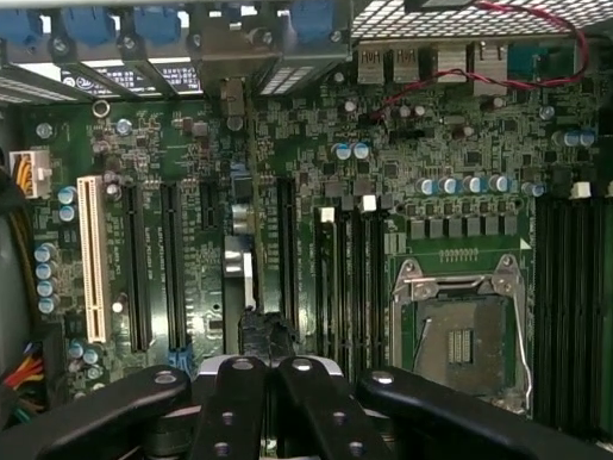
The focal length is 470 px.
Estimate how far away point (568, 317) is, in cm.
26.3
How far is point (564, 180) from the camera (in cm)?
25.3
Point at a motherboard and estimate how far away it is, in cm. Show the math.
Pixel: (393, 225)
Endpoints: (35, 238), (612, 235)
Size in the image = √((612 - 35)² + (238 - 235)²) = 577 px
True size ≈ 31.9 cm
Depth = focal length · true size / size in the image = 470 · 31.9 / 577 = 26.0 cm
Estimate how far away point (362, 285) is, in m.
0.255
